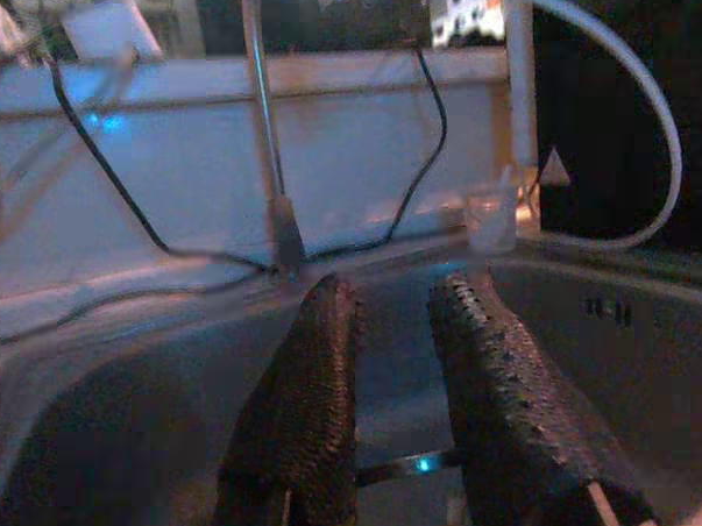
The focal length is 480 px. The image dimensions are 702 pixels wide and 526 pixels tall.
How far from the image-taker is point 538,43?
0.508 meters

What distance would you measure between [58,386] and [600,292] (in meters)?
0.450

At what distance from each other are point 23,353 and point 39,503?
0.183 meters

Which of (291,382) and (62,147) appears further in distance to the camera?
(62,147)

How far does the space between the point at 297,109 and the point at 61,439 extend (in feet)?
1.236

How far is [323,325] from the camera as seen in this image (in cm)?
7.9

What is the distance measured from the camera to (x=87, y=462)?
1.087 feet

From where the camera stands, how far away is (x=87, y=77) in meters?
0.413

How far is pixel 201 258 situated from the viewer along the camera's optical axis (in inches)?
19.61

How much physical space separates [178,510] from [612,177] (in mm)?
510

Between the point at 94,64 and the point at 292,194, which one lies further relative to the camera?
the point at 292,194

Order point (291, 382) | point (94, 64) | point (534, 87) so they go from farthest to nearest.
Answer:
point (534, 87) → point (94, 64) → point (291, 382)

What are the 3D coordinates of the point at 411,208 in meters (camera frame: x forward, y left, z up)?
(0.612, -0.078, 0.070)

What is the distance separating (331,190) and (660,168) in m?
0.334

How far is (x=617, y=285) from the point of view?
40.6 centimetres

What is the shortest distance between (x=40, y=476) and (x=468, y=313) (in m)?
0.303

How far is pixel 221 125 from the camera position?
1.582 ft

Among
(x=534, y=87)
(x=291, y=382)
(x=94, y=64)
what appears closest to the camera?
(x=291, y=382)

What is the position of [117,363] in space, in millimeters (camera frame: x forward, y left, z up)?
(384, 191, -82)

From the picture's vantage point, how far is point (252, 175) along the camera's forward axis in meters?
0.505

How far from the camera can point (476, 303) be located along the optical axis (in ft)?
0.261

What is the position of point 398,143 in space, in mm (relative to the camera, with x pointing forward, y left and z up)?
(582, -58, 147)

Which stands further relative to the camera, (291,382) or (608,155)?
(608,155)
